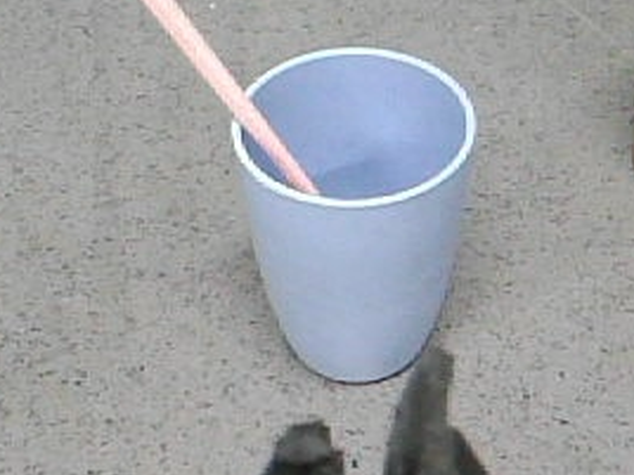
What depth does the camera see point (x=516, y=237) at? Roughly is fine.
Roughly 48 centimeters from the viewpoint.
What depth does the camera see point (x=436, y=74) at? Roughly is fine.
Roughly 38 centimeters from the viewpoint.
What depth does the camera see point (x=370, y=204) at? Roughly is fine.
Roughly 34 centimeters from the viewpoint.
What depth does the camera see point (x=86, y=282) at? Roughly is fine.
Roughly 47 centimeters from the viewpoint.
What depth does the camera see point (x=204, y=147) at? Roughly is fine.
Roughly 53 centimeters from the viewpoint.
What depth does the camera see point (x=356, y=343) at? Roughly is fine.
Roughly 40 centimeters from the viewpoint.
